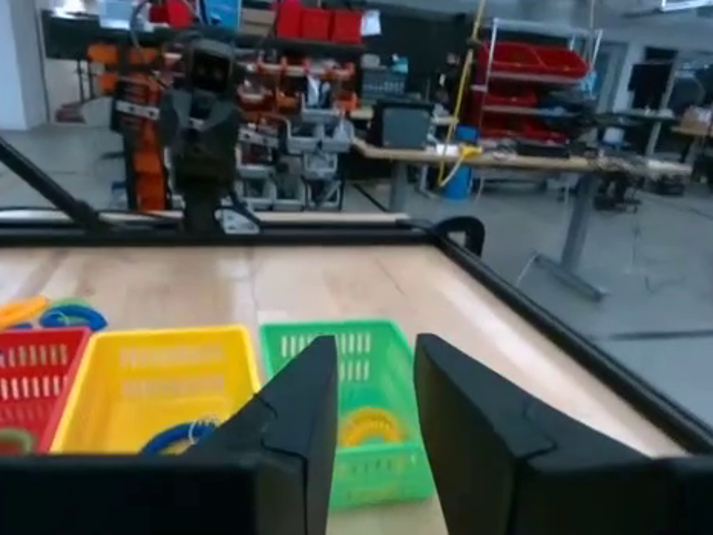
> what depth is the spot at pixel (287, 347) at
39 cm
> The spot at pixel (669, 147) is how far from the camera?
473 cm
> What depth would a depth sensor at the camera report for the spot at pixel (469, 492)?
7 cm
> Measure how far the spot at pixel (669, 147) and the spot at pixel (673, 380) are from each other.
342 cm
> the depth at the spot at pixel (669, 319)?
270 cm
> Along the viewing direction, how far away is the spot at pixel (606, 414)?
41 cm
> Estimate how far from the lens the spot at pixel (673, 380) is.
212 cm
